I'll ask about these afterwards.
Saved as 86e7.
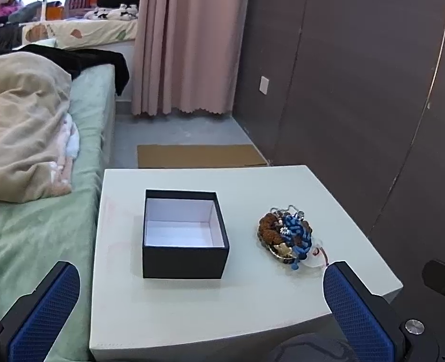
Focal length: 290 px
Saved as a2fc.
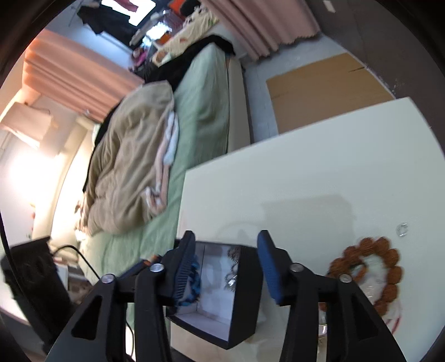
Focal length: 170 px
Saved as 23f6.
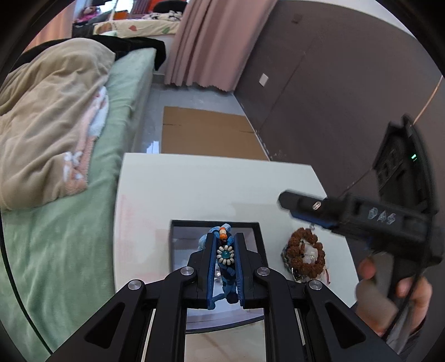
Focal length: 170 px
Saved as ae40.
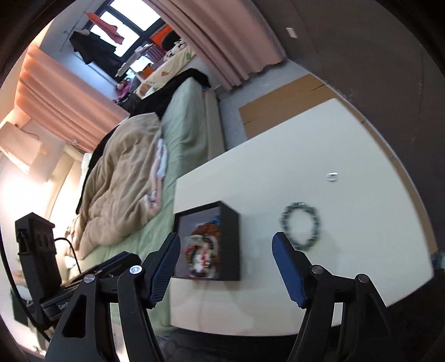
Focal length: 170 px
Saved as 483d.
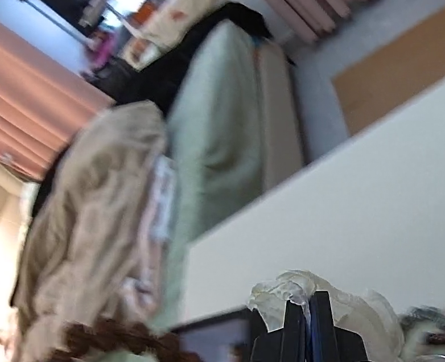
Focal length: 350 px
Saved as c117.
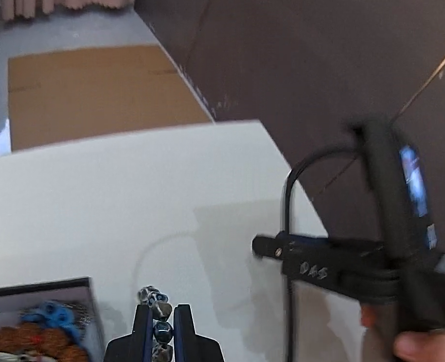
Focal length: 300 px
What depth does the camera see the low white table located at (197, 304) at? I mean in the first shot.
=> About 329 mm
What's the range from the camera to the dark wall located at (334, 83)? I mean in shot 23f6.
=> About 580 mm
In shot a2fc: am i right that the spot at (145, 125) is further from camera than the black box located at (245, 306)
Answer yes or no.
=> Yes
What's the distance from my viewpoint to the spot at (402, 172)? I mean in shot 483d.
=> About 248 mm
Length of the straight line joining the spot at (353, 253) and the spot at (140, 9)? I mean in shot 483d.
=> About 2065 mm
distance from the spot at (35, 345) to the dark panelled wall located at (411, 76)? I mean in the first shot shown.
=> About 925 mm
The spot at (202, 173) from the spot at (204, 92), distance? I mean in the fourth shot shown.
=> About 1025 mm
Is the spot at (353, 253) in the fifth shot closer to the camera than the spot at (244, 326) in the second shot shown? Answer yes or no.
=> No
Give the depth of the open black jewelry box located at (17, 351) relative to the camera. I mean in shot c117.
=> About 132 mm
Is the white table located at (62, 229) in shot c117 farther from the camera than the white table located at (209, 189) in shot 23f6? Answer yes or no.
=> No
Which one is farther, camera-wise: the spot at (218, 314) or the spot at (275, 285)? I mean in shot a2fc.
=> The spot at (218, 314)
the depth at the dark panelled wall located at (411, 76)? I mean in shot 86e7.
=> About 673 mm
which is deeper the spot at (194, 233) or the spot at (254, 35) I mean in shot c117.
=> The spot at (254, 35)
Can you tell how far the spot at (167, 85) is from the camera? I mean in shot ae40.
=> About 1052 mm
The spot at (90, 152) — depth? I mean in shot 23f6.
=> About 234 mm
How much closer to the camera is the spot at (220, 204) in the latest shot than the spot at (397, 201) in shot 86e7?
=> 468 mm
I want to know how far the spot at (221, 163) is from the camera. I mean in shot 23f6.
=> About 317 mm
